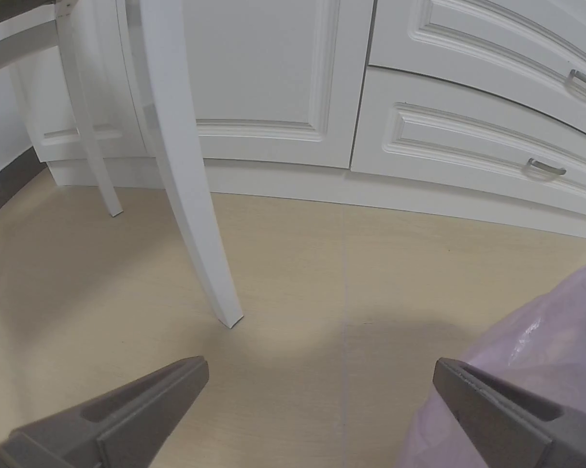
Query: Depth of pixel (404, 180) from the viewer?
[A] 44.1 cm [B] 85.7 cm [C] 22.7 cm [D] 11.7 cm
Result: A
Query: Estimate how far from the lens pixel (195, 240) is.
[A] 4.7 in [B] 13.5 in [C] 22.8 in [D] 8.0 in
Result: D
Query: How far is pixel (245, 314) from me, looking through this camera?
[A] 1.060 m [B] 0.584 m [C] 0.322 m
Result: C
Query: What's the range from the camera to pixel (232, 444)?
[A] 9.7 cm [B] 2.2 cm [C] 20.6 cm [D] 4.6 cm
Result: C
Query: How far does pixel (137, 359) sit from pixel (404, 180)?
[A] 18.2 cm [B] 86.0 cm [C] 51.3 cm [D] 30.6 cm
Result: C
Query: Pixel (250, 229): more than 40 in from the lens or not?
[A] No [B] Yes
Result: A
